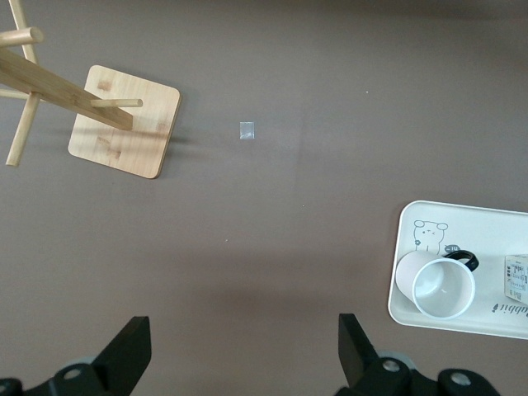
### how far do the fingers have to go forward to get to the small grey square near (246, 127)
15.8 in.

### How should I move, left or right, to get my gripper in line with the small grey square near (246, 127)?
Easy: left.

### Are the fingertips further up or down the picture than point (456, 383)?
In the picture, the fingertips appear further up.

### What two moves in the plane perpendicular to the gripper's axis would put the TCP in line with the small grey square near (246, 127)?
You'd move 1.0 in left and 6.1 in up.

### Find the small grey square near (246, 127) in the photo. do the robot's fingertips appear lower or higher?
The robot's fingertips are lower in the photo.

